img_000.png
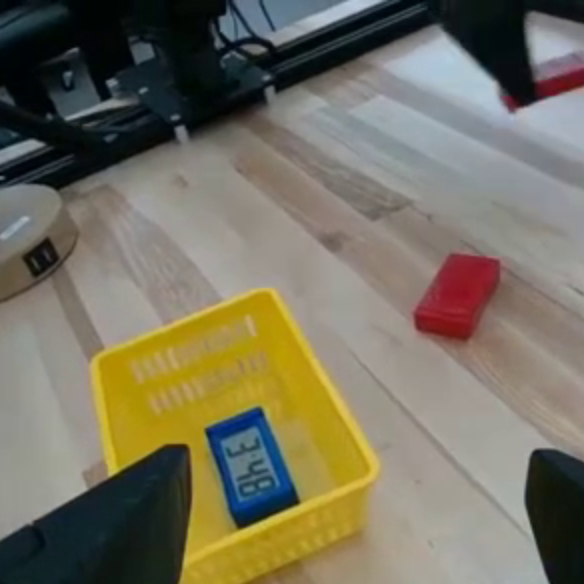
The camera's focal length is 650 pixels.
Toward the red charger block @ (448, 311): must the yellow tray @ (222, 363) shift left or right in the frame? right
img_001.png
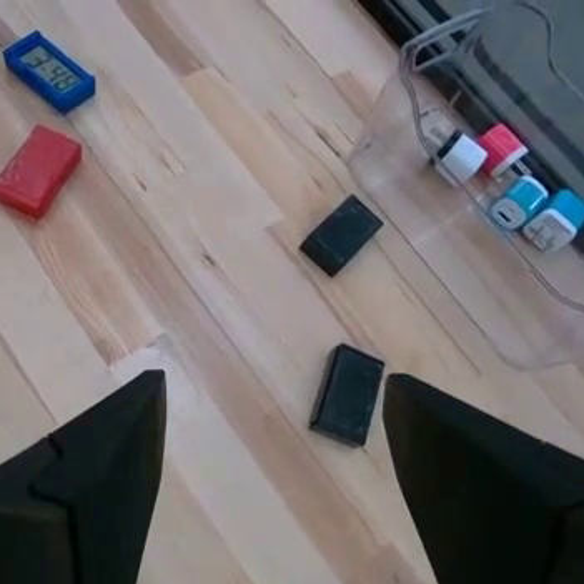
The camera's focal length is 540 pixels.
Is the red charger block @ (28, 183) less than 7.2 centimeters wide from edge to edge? yes
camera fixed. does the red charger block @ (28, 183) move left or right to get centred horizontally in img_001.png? right
